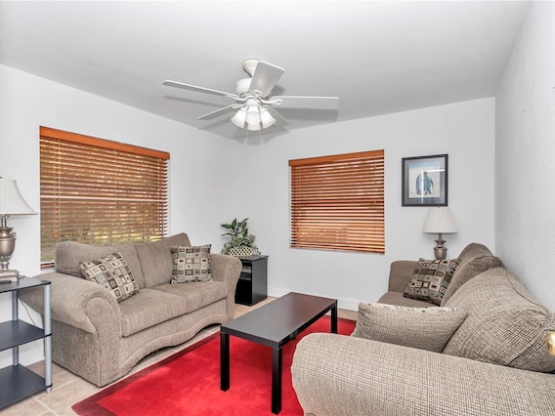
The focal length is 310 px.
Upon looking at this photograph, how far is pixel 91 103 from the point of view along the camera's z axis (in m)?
3.13

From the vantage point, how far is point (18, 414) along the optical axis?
6.50ft

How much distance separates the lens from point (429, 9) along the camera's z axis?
1.76 metres

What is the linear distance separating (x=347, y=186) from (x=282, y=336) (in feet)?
8.18

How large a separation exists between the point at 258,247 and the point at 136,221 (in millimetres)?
1816

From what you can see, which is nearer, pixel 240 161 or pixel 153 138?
pixel 153 138

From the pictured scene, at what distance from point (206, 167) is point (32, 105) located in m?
2.12

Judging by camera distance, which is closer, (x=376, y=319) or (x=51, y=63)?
(x=376, y=319)

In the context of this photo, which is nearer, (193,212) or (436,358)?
(436,358)

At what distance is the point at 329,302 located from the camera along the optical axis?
280 cm

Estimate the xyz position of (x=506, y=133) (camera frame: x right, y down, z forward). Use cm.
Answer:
(186, -61, 243)

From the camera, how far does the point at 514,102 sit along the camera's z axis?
213cm

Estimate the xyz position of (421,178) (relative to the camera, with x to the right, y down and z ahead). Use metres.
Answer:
(1.68, -0.35, 3.51)

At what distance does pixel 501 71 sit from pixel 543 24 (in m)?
1.24

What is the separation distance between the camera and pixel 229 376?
2235 mm

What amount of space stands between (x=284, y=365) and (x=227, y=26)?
2.55 m

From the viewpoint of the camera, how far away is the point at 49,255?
2.85m

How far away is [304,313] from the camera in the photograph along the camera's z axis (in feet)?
8.12

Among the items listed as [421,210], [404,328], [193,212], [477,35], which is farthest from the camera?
[193,212]

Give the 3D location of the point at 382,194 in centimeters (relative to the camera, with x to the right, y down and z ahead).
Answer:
(132, -17, 380)

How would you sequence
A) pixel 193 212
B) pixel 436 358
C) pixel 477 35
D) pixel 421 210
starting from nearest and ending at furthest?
pixel 436 358
pixel 477 35
pixel 421 210
pixel 193 212

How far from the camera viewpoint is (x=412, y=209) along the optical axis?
11.7 ft

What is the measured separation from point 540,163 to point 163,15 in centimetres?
224
